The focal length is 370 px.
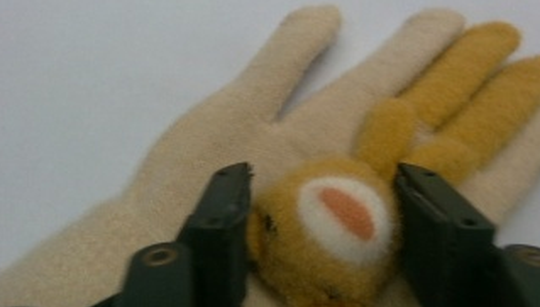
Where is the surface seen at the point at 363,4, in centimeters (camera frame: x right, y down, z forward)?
(4.3, -6.8, 17.0)

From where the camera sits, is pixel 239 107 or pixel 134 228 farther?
pixel 239 107

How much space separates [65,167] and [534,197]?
0.162 metres

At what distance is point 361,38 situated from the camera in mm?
158

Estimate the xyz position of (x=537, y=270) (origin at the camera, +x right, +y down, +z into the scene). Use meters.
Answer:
(0.045, 0.019, 0.058)

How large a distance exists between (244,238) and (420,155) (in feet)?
0.166

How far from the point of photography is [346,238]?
0.074 metres

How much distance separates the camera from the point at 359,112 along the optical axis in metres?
0.121

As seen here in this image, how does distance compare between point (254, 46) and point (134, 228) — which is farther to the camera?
point (254, 46)

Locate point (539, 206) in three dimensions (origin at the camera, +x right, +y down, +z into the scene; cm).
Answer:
(9.6, 1.9, 12.4)

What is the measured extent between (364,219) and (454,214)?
0.057 ft

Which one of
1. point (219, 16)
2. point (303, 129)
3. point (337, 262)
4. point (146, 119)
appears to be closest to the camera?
point (337, 262)

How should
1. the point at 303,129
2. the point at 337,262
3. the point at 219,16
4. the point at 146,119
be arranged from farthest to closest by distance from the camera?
the point at 219,16 > the point at 146,119 > the point at 303,129 > the point at 337,262

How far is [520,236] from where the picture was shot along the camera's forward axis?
118 mm

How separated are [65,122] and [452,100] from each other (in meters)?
0.135

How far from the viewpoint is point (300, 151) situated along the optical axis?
0.319 feet

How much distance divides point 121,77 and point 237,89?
1.98 inches

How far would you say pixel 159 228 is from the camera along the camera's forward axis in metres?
0.084

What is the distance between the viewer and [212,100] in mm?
123

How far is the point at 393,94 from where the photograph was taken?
0.127 m

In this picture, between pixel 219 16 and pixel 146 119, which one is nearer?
pixel 146 119

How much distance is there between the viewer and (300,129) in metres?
0.105

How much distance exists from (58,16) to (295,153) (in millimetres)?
130
